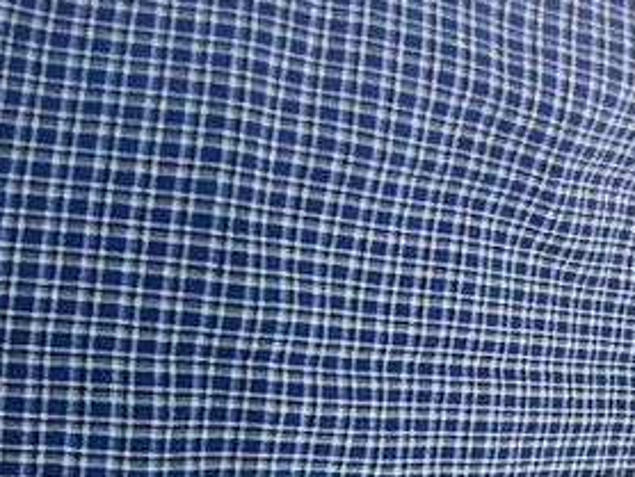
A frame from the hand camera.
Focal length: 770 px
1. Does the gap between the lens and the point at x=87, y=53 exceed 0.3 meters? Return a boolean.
false
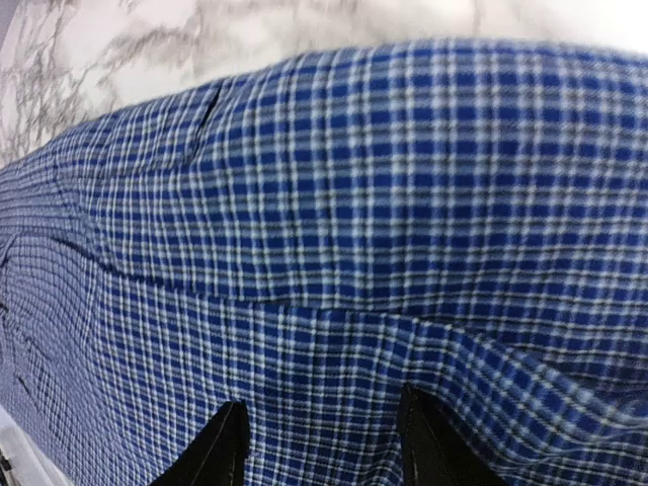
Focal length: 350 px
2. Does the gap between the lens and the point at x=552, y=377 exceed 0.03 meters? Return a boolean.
true
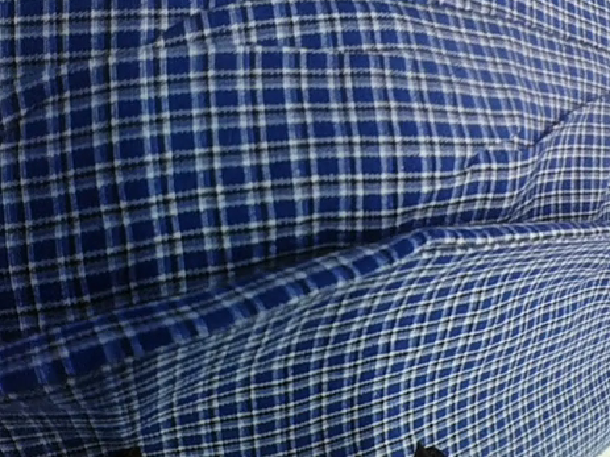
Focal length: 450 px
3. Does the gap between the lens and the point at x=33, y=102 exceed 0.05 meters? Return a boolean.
true
